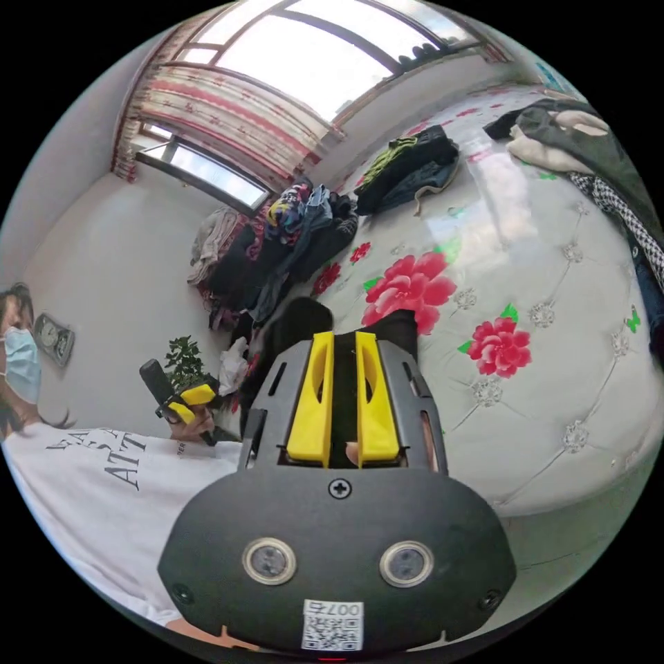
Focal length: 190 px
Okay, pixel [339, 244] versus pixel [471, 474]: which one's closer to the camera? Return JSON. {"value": "pixel [471, 474]"}
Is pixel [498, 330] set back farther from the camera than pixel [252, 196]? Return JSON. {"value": false}
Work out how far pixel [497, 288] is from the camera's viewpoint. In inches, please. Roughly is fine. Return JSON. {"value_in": 8}
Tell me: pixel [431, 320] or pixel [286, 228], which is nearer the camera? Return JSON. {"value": "pixel [431, 320]"}
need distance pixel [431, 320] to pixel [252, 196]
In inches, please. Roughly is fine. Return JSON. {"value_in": 70}
